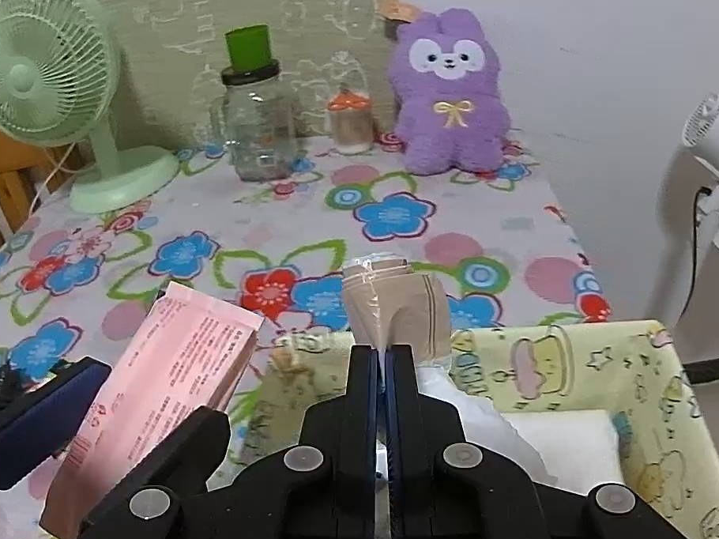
What horizontal direction, left or right, takes the fabric bin seen at (623,368) to the green fan in this picture? Left
The green fan is the target. Which way does the purple plush have to move in the image to reach it, right or left? Left
Is the purple plush too wide for the fingers, given they open to 200 millimeters? No
In comparison to the fabric bin seen at (623,368), how is the green fan placed relative to the camera: closer or farther? Farther
Which way, closer to the camera or farther from it, must the fabric bin seen at (623,368) be carried to arrive at the purple plush? Farther
In the image, is the fabric bin seen at (623,368) down or up with respect to the green fan? Down
